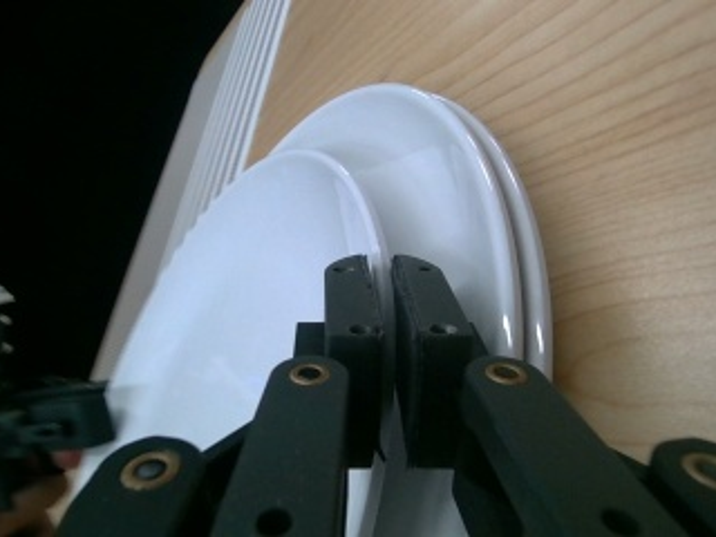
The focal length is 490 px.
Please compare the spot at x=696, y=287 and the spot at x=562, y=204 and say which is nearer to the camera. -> spot at x=696, y=287
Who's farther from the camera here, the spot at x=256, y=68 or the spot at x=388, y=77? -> spot at x=256, y=68
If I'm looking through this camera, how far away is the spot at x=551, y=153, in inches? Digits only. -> 4.7
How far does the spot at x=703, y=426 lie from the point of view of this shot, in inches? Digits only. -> 3.1
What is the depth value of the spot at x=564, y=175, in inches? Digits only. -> 4.5
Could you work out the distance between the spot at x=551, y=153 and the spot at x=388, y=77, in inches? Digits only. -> 4.1
